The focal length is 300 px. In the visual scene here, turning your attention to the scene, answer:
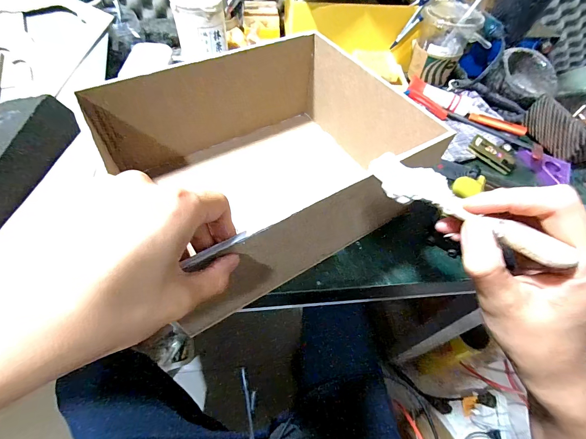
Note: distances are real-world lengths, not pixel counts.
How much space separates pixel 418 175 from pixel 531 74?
51.2 centimetres

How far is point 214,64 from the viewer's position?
1.265 ft

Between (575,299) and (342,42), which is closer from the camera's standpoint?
(575,299)

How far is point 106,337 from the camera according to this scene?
0.124 metres

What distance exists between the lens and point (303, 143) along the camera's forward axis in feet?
1.473

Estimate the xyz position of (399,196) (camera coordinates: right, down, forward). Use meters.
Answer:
(0.080, -0.017, 0.221)

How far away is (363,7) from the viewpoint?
500 mm

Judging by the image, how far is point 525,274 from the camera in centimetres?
18.0

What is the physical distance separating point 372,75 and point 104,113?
0.290m

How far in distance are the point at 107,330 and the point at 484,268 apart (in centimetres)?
19.5

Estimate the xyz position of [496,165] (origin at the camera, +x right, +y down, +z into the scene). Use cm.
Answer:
(30.2, -8.0, 43.8)

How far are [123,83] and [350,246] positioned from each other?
313 mm

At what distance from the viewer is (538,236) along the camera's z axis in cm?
16.8

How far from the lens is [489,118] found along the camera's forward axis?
479 millimetres

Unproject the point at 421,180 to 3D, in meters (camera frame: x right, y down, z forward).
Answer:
(0.095, -0.029, 0.219)

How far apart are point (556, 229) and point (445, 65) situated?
442mm

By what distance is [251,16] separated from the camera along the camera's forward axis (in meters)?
0.564

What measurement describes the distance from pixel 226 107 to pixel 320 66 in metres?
0.141

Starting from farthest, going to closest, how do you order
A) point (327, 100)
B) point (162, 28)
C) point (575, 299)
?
point (162, 28) → point (327, 100) → point (575, 299)

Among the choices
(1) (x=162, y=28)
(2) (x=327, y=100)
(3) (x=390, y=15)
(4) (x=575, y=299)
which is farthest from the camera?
(1) (x=162, y=28)

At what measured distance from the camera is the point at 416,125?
31.2 cm

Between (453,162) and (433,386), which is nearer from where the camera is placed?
(453,162)

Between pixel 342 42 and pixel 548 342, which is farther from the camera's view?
pixel 342 42
